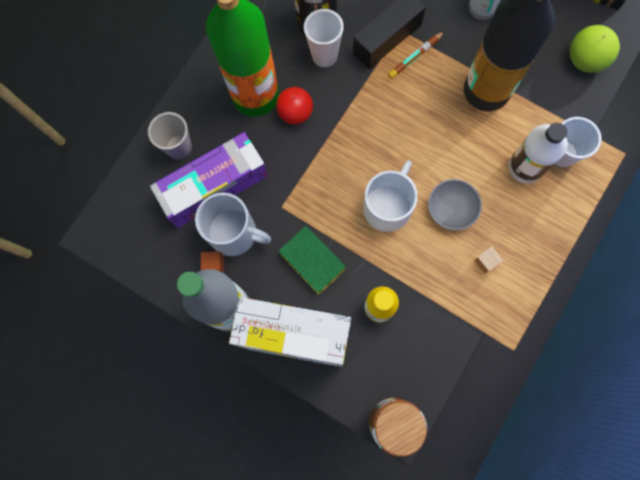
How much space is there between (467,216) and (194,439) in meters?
1.128

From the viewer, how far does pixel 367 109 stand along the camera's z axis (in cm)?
112.5

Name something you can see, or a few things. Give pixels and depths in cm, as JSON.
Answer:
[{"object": "cup", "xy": [170, 135], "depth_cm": 111.3}]

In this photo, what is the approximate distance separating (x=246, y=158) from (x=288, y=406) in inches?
38.43

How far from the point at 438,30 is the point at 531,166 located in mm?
336

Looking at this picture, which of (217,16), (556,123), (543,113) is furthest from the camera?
(543,113)

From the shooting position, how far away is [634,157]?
192.4 cm

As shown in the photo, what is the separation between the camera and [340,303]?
41.40 inches

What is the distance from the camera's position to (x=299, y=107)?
107.3cm

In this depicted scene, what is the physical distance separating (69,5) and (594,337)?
76.53 inches

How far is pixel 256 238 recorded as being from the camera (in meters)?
1.052

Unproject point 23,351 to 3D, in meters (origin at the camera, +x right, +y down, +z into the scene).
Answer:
(-0.895, 0.336, 1.846)

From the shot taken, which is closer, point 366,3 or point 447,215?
point 447,215

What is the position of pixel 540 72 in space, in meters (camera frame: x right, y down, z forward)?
(0.409, -0.311, 1.134)

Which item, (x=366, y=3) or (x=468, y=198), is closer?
(x=468, y=198)

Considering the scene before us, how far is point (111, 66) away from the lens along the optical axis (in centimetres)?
204.5

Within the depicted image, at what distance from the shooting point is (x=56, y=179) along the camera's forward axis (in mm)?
1963

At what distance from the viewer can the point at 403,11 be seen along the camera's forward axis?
3.615 feet
